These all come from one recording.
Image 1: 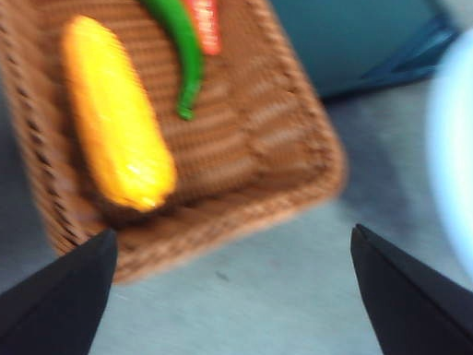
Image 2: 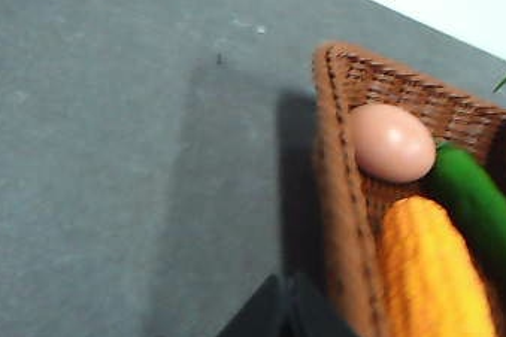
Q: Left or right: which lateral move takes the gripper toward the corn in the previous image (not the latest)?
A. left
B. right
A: A
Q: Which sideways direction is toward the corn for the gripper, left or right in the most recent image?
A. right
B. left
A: A
